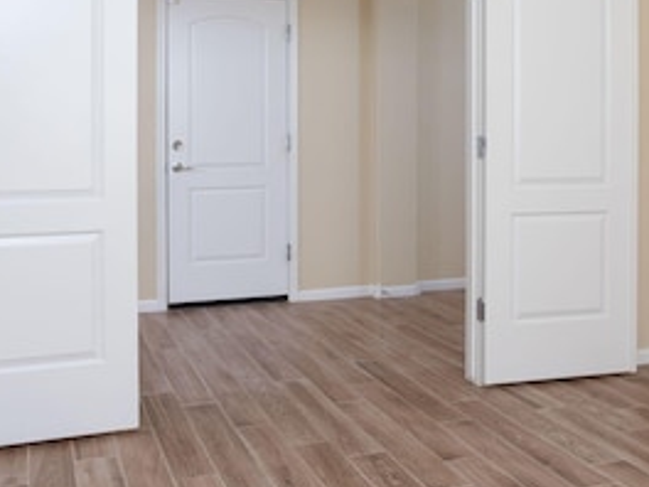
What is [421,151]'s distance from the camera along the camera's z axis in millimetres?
5921

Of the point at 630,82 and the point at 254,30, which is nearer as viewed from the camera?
the point at 630,82

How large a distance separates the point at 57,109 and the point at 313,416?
1.65m

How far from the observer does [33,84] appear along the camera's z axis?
2872mm

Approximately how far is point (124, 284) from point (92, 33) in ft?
3.27

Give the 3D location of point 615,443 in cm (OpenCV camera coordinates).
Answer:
(113, 76, 312)

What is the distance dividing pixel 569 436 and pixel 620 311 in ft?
3.11

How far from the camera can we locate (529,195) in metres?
3.64

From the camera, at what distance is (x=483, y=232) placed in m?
3.64

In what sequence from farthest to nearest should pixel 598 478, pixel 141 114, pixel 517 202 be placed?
1. pixel 141 114
2. pixel 517 202
3. pixel 598 478

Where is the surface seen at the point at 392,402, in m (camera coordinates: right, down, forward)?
(0.30, 0.69, 3.57)

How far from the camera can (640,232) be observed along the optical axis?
160 inches

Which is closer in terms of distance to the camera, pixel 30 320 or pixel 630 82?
pixel 30 320

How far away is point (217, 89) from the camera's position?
5.34m

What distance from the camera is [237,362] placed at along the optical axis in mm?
4171

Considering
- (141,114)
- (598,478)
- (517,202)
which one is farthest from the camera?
(141,114)

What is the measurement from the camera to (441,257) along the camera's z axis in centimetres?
606

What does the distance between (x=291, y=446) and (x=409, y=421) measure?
0.54 meters

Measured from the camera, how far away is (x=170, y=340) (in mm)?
4624

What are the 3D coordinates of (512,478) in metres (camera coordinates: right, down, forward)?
(0.65, 0.80, 2.81)

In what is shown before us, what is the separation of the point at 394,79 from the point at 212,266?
1888 millimetres

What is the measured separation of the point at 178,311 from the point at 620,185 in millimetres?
3025

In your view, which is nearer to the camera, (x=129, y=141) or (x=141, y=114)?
(x=129, y=141)
